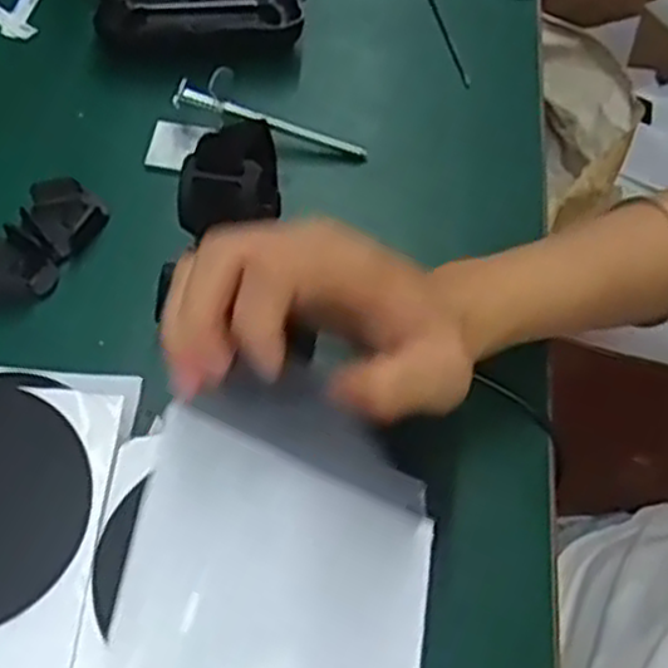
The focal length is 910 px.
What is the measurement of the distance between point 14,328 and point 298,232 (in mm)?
175

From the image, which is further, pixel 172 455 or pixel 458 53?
pixel 458 53

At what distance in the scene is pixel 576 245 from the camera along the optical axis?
390mm

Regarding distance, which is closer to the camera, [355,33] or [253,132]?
[253,132]

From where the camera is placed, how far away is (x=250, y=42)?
1.604 feet

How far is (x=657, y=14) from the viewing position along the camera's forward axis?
1.05 metres

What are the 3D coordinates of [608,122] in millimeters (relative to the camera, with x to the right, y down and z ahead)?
(246, -190, 812)

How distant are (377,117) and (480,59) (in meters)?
0.07

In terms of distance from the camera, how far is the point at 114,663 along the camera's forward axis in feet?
0.99

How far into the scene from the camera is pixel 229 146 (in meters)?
0.38

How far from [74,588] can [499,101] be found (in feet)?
1.10

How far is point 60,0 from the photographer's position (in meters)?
0.51

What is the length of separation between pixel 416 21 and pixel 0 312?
0.29 m

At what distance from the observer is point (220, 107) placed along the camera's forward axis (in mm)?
458

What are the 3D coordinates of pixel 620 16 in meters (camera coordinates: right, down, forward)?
(0.333, -0.368, 1.050)

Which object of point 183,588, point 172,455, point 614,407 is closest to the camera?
point 183,588

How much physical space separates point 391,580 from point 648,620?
0.20 meters

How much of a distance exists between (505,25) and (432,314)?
276 mm

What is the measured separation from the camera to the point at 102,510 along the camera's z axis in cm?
33.7

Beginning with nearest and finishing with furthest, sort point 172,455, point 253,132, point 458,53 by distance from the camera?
point 172,455 → point 253,132 → point 458,53

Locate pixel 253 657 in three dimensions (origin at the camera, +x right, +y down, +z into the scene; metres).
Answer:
(-0.027, 0.106, 0.299)

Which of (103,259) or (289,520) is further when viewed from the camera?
(103,259)

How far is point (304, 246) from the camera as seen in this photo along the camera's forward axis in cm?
30.1
